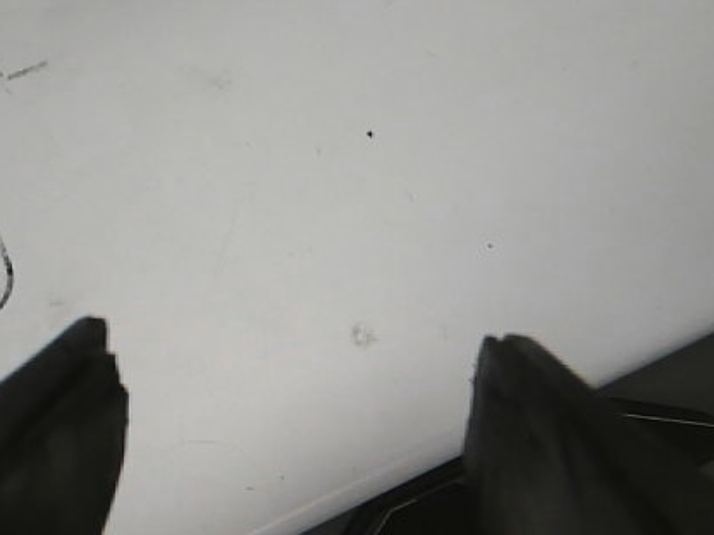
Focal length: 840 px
1. Pixel [639, 472] and pixel [520, 6]: how much farther off is the second one (centimetres)? Return JSON.
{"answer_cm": 26.8}
2. Let me know the depth of pixel [136, 515]. In centimetres, please. Return JSON.
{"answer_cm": 30.6}
3. How much distance lies between pixel [136, 515] and pixel [148, 16], point to point (centimetres)? Return JSON.
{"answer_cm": 19.6}
4. Depth order question: does pixel [484, 448] come after pixel [148, 16] going away from the camera? Return JSON.
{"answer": false}
5. Looking at this photo, what's the depth of pixel [18, 21] (centimetres)? Return JSON.
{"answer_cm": 33.8}
